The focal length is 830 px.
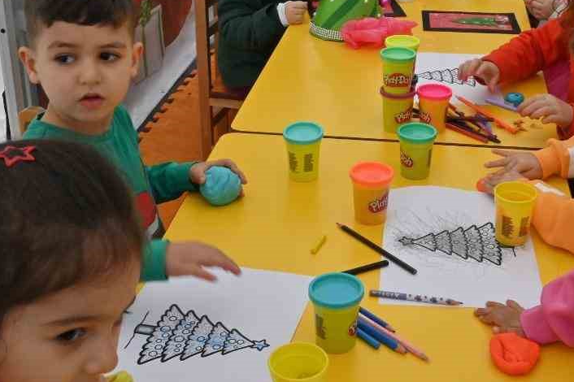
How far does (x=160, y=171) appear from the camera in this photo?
206 centimetres

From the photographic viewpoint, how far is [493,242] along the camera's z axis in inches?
66.1

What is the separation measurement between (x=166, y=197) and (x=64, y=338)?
100 cm

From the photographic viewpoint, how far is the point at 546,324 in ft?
4.53

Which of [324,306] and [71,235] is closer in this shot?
[71,235]

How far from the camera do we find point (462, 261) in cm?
162

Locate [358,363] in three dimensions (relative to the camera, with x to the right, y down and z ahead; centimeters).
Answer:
(12, 28, 137)

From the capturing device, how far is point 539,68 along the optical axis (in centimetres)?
254

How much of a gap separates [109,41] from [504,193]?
930 millimetres

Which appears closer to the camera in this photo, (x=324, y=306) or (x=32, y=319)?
(x=32, y=319)

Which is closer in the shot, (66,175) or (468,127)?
(66,175)

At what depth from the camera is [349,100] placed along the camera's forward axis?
93.5 inches

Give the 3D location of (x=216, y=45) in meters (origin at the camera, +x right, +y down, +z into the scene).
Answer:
(-0.29, -0.61, 3.48)

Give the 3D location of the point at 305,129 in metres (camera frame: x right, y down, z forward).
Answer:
(0.04, -0.14, 1.87)

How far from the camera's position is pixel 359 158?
6.63ft

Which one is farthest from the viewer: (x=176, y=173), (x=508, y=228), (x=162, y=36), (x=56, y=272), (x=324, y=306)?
(x=162, y=36)

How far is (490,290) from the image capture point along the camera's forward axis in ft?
5.01

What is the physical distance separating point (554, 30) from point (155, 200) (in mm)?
1351

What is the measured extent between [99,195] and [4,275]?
0.45 feet

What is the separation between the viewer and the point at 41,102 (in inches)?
132

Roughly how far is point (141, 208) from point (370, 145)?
568mm

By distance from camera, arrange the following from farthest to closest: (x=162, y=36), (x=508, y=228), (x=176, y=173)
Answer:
1. (x=162, y=36)
2. (x=176, y=173)
3. (x=508, y=228)

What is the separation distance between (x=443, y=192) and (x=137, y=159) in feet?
2.49
